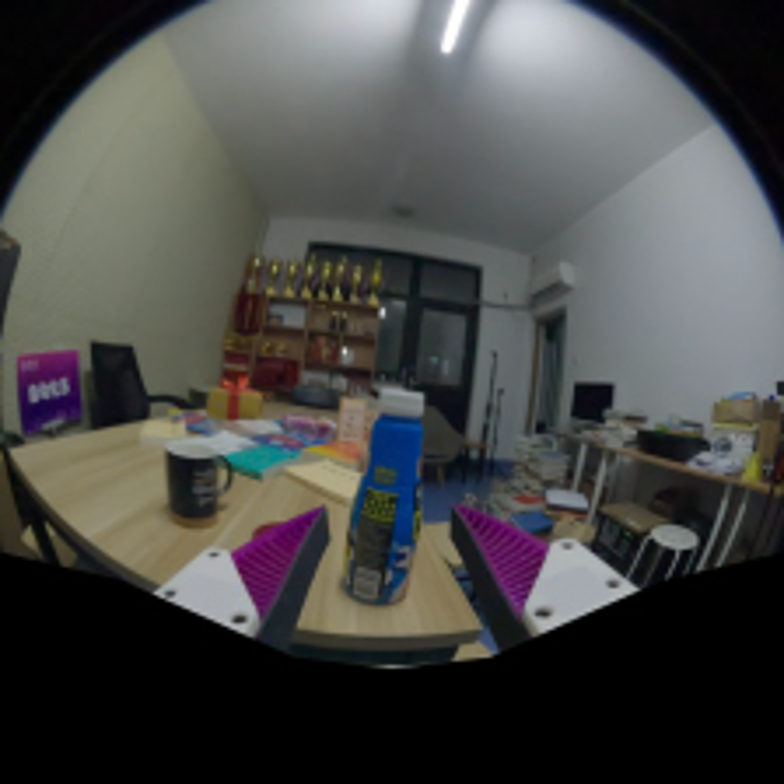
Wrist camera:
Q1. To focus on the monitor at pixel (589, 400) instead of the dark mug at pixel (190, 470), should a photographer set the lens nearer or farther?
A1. farther

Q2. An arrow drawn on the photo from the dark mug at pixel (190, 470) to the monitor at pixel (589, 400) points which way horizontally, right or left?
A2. right

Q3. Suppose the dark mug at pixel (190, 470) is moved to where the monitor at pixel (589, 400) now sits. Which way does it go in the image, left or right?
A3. right

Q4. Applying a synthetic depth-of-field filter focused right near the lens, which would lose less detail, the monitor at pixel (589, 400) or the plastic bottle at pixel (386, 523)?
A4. the plastic bottle

